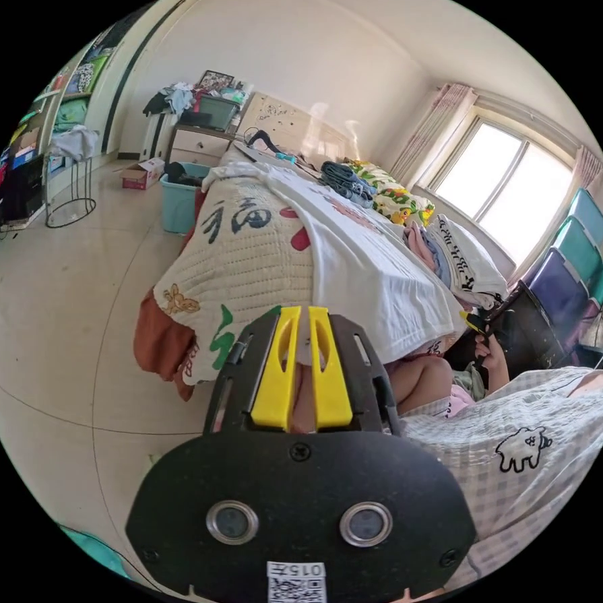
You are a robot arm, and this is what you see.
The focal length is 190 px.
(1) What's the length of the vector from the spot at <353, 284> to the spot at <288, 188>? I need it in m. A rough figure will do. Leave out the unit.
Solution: 0.24
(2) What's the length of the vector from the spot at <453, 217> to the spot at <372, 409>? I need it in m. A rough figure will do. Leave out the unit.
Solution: 2.30
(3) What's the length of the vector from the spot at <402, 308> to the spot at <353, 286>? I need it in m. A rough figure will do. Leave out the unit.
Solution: 0.12
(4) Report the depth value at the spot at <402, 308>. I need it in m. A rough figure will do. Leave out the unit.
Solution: 0.29
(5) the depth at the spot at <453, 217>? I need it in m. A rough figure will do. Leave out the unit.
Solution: 1.47
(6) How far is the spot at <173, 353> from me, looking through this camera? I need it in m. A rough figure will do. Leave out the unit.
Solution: 0.28
